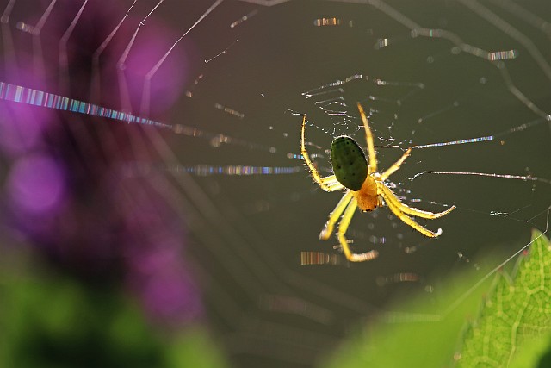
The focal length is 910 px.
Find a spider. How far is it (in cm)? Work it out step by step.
Pixel: (362, 189)
Edge pixels: (304, 116), (431, 237)
Apparent size = sqrt((431 - 304)^2 + (237 - 116)^2) = 175 px
True size: about 1.5 cm
Depth = focal length * true size / apparent size = 910 * 1.5 / 175 = 7.8 cm
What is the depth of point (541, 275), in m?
0.049
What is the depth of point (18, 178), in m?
0.066
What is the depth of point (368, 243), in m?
0.113
